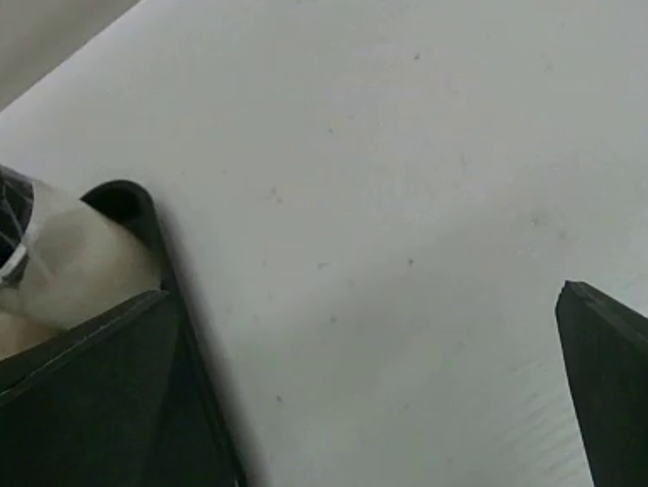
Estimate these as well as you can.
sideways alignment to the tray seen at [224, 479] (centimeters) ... 6.8 left
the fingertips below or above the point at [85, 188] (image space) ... below
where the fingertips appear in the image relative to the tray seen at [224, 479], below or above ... above
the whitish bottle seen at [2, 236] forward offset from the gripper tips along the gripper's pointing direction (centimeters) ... 9.7
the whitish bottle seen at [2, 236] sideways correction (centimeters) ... 16.2 left
